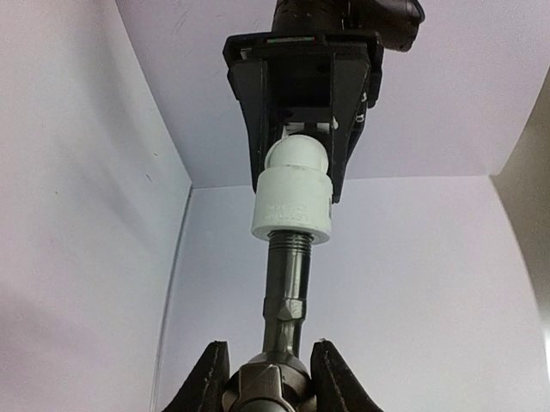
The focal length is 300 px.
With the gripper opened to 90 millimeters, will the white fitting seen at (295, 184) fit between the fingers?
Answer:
yes
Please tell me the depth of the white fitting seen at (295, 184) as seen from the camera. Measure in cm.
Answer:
Looks like 13.0 centimeters.
